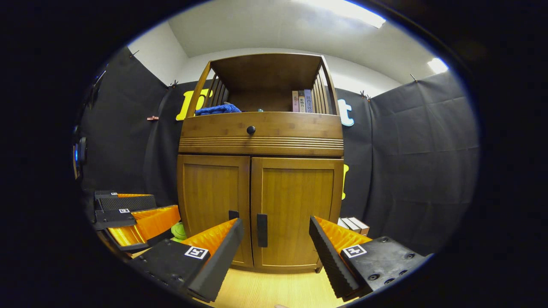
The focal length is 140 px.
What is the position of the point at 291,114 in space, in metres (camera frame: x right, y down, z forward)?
(0.053, -0.156, 0.411)

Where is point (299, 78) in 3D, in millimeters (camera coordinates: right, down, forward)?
(149, -532, 683)

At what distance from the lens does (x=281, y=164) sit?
0.383 metres

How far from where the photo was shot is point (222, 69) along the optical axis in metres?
0.582

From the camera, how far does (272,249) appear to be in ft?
1.198

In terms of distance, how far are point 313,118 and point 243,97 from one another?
62.4cm

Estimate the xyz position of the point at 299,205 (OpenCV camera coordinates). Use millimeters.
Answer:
(72, 158, 373)

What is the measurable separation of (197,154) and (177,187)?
157 millimetres

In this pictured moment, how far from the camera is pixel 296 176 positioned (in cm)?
38.0

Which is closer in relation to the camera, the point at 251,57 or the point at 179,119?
the point at 251,57

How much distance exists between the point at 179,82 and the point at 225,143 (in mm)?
1244

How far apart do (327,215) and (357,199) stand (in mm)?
830

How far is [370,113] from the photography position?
1.017 meters

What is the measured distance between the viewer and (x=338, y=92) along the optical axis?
106.0 cm

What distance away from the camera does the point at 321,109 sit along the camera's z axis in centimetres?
61.7

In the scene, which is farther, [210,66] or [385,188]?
[385,188]

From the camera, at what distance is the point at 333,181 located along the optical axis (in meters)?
0.371

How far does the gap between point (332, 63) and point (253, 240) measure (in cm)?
192.6

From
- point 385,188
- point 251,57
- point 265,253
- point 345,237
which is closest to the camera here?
point 345,237

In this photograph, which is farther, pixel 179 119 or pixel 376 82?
pixel 376 82

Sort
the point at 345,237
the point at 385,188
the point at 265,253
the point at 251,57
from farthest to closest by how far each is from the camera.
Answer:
the point at 385,188 > the point at 251,57 > the point at 265,253 > the point at 345,237

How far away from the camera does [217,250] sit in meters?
0.076

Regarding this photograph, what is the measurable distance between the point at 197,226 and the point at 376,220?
1265 millimetres
